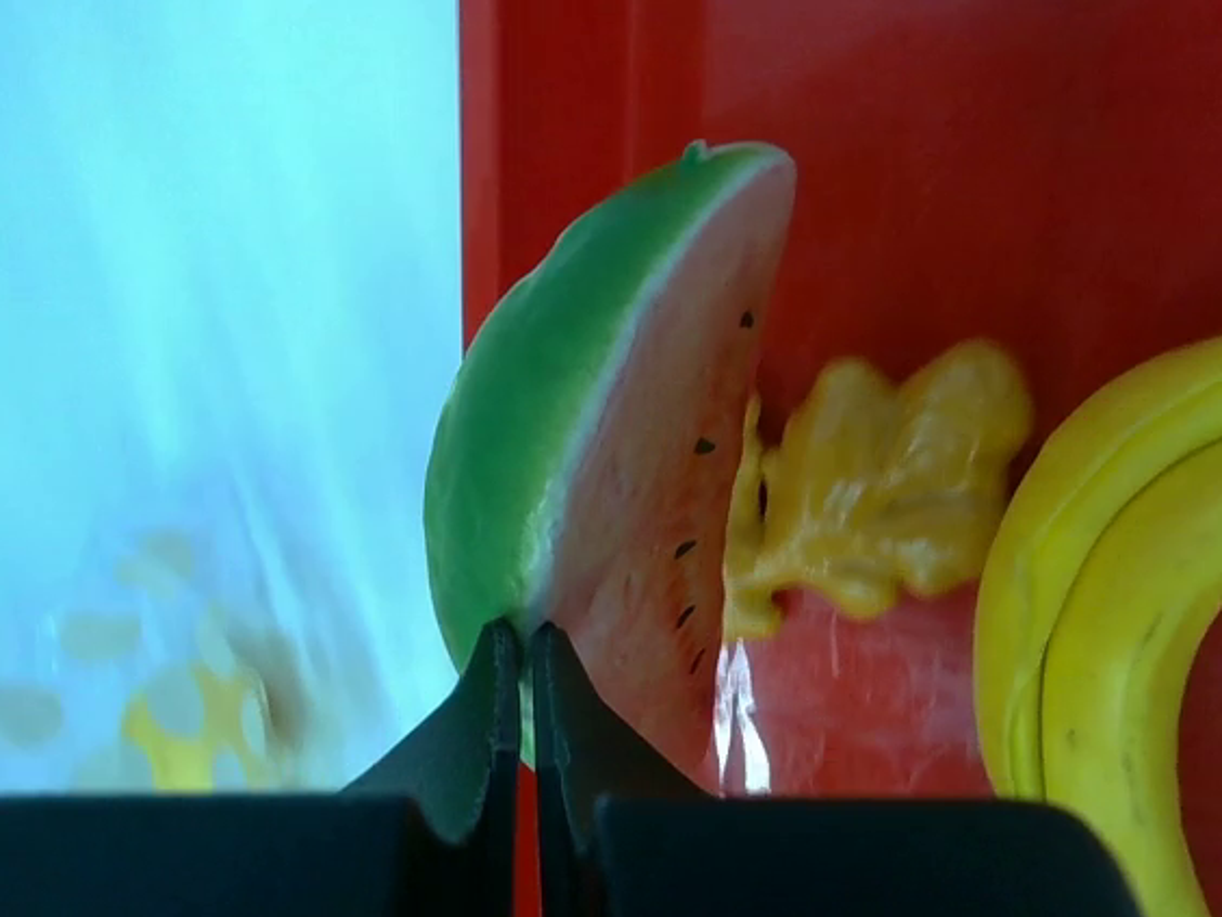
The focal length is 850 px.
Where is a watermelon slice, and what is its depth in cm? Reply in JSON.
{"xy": [588, 428], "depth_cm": 13.1}
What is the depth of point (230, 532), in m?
0.43
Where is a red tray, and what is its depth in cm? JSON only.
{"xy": [1012, 161], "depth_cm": 23.5}
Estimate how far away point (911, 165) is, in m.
0.25
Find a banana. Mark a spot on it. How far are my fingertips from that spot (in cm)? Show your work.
Where the fingertips would meet: at (527, 640), depth ≈ 14.9 cm
Banana: at (1158, 412), depth ≈ 18.6 cm
Ahead = object depth - fingertip depth = 18.6 - 14.9 = 3.7 cm
Right of the fingertips ≈ 13.9 cm
Down from the fingertips ≈ -4.5 cm
Distance = √(ahead² + right² + down²) = √(3.7² + 13.9² + (-4.5)²) = 15.1 cm
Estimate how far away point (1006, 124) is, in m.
0.23
